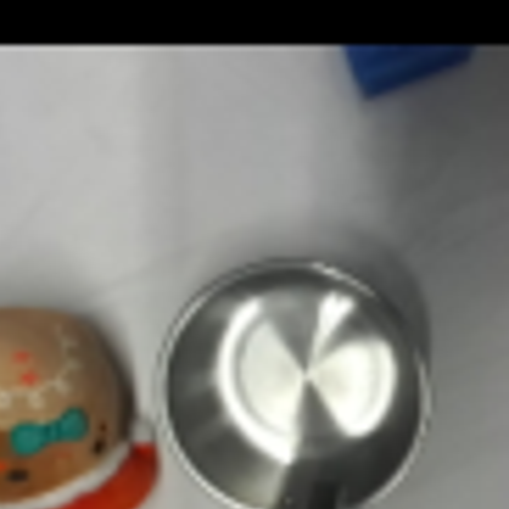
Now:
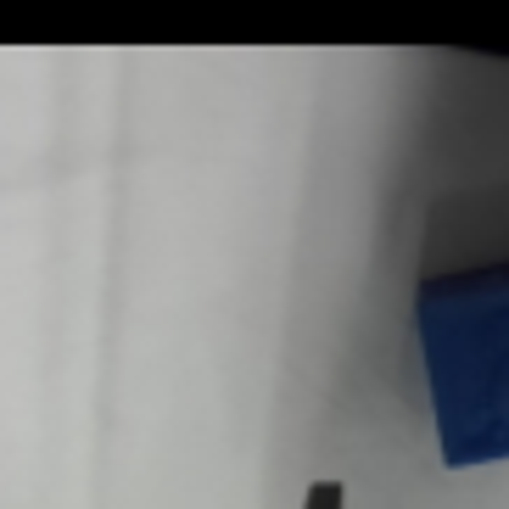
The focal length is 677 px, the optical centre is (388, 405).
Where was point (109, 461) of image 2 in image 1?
[108, 179]
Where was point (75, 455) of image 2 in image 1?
[82, 178]
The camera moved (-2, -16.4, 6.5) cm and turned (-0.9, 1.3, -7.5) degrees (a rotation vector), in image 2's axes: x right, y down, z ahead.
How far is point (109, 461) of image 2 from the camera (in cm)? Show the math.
Match in image 1: (108, 179)
Lens distortion: small
With the camera's turn undone = (108, 179) rotated by (0.9, -1.3, 7.5) degrees = (121, 129)
Disparity in y = 129 - 461 = -332 px
Pixels from centre = 129 - 405 = -276 px
Depth = (focal length * move down - pixels from centre * move ahead) / disparity = (677 * (-16.4) - (-276) * 6.5) / (-332) = (-11102.8 - (-1794)) / (-332) = -9308.8 / (-332) = 28.0 cm
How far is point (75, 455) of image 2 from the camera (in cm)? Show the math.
Match in image 1: (82, 178)
Lens distortion: small
With the camera's turn undone = (82, 178) rotated by (0.9, -1.3, 7.5) degrees = (95, 124)
Disparity in y = 124 - 455 = -331 px
Pixels from centre = 124 - 405 = -281 px
Depth = (focal length * move down - pixels from centre * move ahead) / disparity = (677 * (-16.4) - (-281) * 6.5) / (-331) = (-11102.8 - (-1826.5)) / (-331) = -9276.3 / (-331) = 28.0 cm
